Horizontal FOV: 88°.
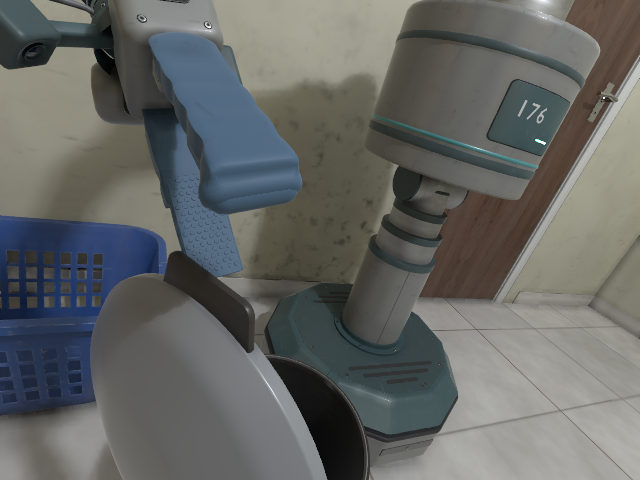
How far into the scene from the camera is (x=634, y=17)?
3.955 ft

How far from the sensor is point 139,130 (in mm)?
843

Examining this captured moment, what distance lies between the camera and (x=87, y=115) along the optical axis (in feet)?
2.60

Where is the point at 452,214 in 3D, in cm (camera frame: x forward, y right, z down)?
(137.0, 55.2, -10.6)

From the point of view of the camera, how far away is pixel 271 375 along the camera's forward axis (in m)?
0.17

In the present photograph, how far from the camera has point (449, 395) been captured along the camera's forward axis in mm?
798

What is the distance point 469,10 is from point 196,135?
545 mm

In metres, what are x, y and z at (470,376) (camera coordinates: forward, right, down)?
(1.149, 0.526, 0.477)

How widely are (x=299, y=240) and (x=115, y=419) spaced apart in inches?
37.46

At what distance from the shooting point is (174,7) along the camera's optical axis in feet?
0.52

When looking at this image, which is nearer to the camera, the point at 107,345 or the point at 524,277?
the point at 107,345

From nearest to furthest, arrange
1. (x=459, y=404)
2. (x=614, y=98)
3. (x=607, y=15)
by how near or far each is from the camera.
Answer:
(x=459, y=404) < (x=607, y=15) < (x=614, y=98)

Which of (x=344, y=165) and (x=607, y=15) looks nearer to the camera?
(x=344, y=165)

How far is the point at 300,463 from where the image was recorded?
6.41 inches

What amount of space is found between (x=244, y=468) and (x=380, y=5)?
106.4cm

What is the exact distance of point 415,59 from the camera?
55.2 centimetres

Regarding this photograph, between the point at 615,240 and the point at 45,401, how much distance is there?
2.55 meters

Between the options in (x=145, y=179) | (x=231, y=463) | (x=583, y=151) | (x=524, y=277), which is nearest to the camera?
(x=231, y=463)

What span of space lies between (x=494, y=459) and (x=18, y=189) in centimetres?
140.2

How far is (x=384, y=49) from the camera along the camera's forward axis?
94.9cm

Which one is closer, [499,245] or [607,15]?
[607,15]

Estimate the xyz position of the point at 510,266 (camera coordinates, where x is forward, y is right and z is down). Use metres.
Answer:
(1.676, 0.971, 0.135)

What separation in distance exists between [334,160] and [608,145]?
1.31m
